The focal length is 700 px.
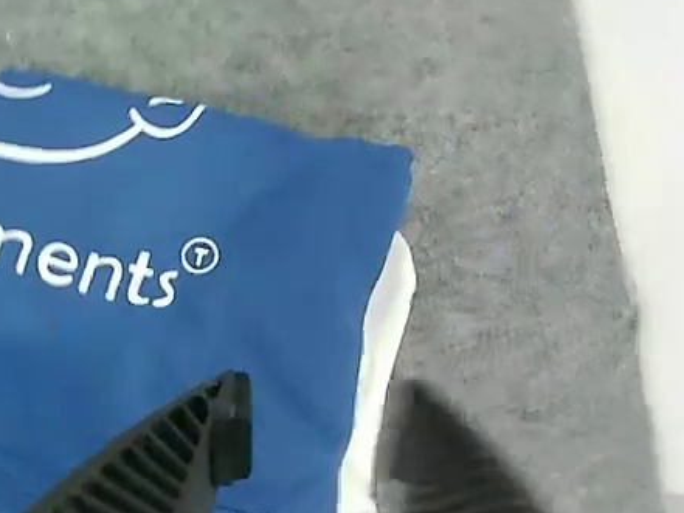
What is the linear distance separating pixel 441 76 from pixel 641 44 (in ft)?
0.403

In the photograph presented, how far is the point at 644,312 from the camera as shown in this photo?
391 mm

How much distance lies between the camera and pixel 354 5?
0.343m

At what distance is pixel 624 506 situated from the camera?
1.186 ft

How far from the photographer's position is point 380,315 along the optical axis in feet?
0.746

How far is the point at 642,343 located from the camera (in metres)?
0.387

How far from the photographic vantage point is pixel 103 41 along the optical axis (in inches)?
11.07

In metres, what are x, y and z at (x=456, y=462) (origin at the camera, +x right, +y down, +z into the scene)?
(0.018, 0.032, 0.109)

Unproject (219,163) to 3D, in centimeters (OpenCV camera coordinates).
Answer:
(-4.2, -3.2, 23.7)

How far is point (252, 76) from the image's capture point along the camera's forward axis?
1.015 feet

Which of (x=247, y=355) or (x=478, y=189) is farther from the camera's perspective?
(x=478, y=189)

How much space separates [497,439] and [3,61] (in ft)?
0.876

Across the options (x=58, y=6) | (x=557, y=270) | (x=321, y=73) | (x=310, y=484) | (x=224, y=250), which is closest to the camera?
(x=310, y=484)

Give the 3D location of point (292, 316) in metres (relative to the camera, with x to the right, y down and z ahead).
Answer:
(-0.015, 0.019, 0.216)

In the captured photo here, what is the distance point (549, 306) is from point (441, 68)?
0.434 feet

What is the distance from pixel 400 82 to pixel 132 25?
0.423 feet

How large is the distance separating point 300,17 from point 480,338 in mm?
173

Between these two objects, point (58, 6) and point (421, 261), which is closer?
point (58, 6)

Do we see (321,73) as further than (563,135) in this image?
No

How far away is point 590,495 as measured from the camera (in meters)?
0.353

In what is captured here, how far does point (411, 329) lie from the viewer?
12.68 inches

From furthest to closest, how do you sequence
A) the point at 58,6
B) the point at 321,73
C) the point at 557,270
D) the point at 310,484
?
the point at 557,270 → the point at 321,73 → the point at 58,6 → the point at 310,484

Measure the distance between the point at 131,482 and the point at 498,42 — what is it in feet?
1.112
